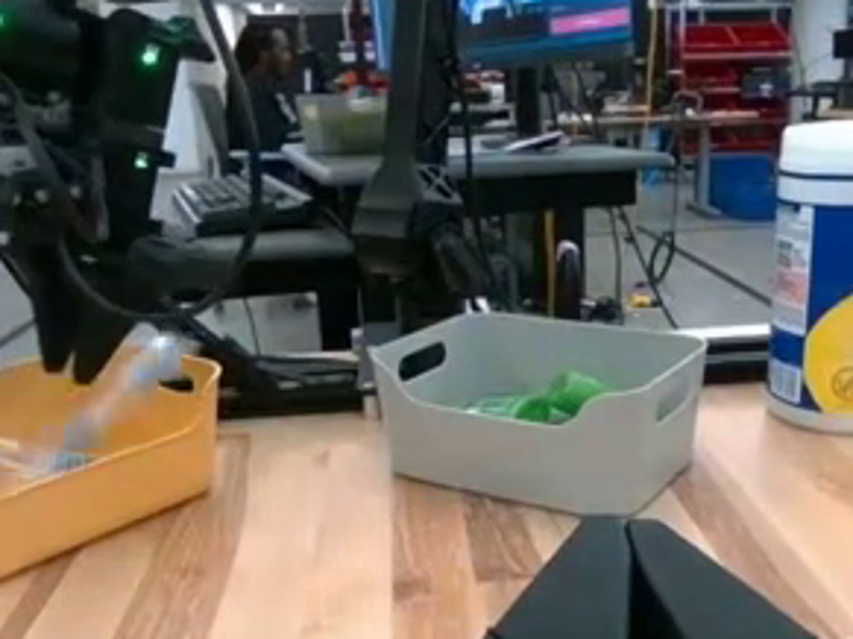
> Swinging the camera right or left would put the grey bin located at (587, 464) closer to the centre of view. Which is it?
Right.
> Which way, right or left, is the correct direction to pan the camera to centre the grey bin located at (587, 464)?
Right.
